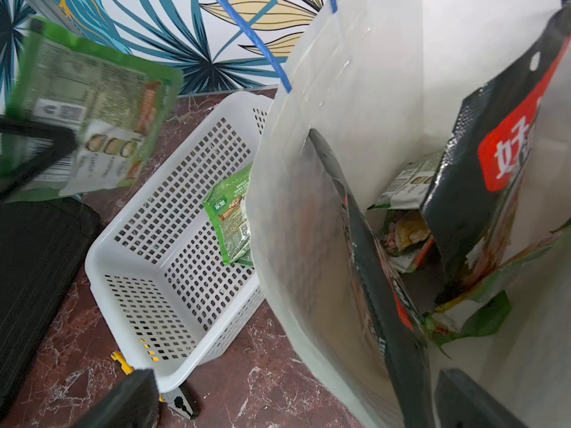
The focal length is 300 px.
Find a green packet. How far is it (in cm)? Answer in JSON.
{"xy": [86, 87], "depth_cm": 22.7}
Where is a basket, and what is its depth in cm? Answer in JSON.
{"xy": [178, 304], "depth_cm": 46.7}
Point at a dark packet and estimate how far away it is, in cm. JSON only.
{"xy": [392, 323], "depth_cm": 13.7}
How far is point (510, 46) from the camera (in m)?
0.26
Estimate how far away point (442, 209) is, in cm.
18.1
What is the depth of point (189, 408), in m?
0.38
